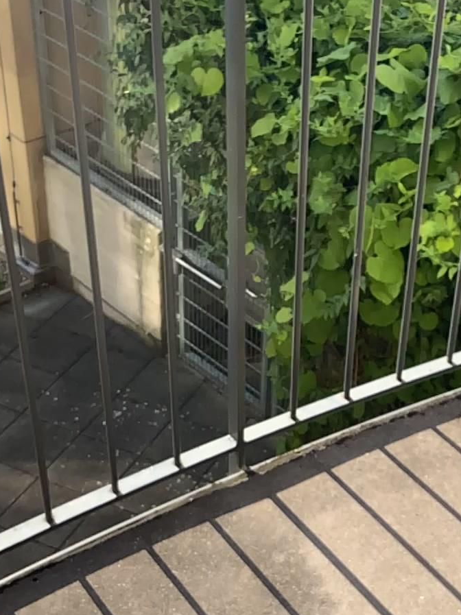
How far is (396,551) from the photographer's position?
1900 mm

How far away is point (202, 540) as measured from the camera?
6.30ft

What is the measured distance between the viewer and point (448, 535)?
6.34 ft

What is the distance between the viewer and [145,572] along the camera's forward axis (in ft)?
6.07
